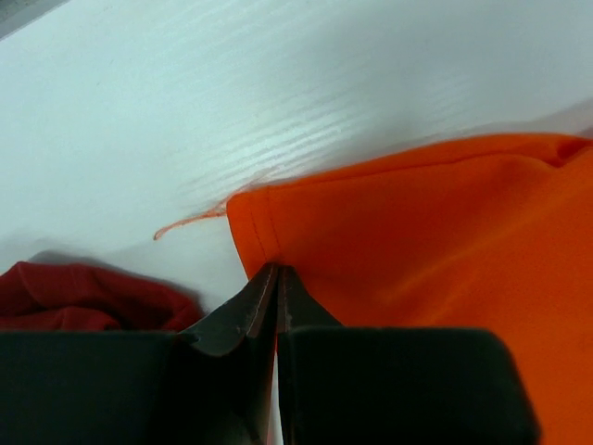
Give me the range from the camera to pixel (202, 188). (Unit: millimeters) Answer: 149
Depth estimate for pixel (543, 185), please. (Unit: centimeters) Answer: 12.2
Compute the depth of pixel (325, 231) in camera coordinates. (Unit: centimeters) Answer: 13.9
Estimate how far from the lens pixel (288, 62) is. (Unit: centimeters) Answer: 12.9
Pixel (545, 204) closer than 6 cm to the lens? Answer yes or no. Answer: no
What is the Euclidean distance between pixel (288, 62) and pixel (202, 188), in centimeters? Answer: 5.9
